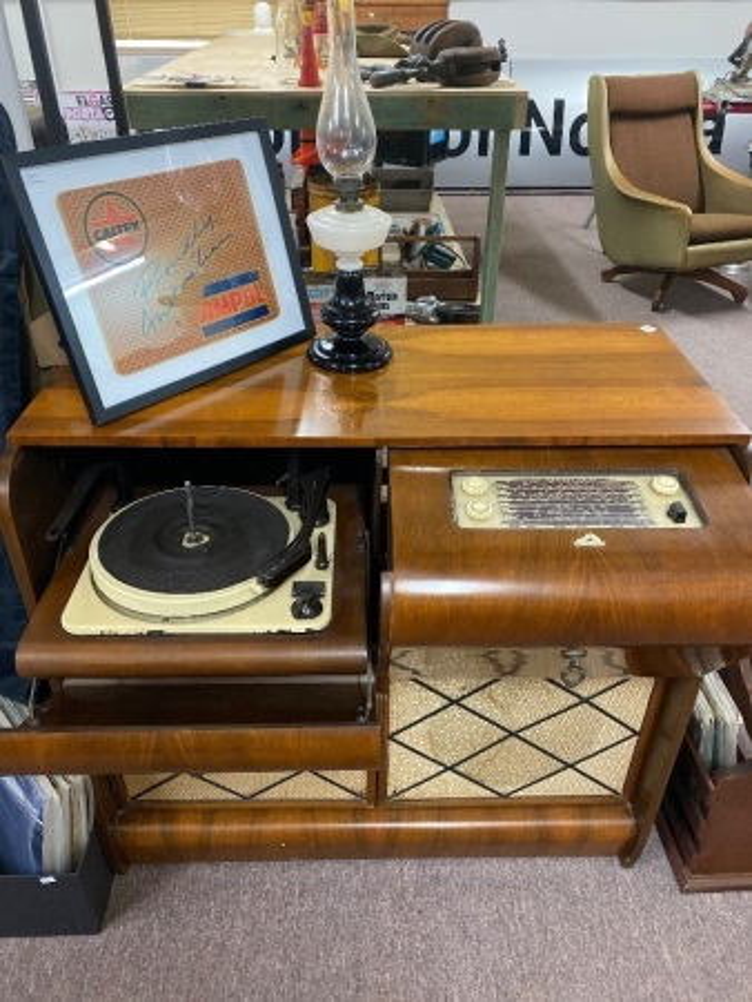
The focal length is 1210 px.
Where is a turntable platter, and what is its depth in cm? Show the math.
Position in the image: (188, 551)
Opposite edges: (92, 575), (290, 528)
Span in the image = √((290 − 92)² + (575 − 528)²) = 204 px
Actual span ≈ 26.3 cm
Depth = focal length × actual span ÷ span in the image = 1210 × 26.3 ÷ 204 = 156.0 cm
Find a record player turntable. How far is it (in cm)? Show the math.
Position in the image: (210, 564)
Opposite edges: (76, 584), (332, 548)
Span in the image = √((332 − 76)² + (584 − 548)²) = 259 px
Actual span ≈ 32.9 cm
Depth = focal length × actual span ÷ span in the image = 1210 × 32.9 ÷ 259 = 153.7 cm
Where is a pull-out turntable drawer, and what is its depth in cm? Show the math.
Position in the image: (205, 642)
Opposite edges: (18, 646), (365, 606)
Span in the image = √((365 − 18)² + (646 − 606)²) = 349 px
Actual span ≈ 42.8 cm
Depth = focal length × actual span ÷ span in the image = 1210 × 42.8 ÷ 349 = 148.4 cm
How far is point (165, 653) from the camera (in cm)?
148.1
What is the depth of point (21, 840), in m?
1.67
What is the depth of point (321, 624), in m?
1.51
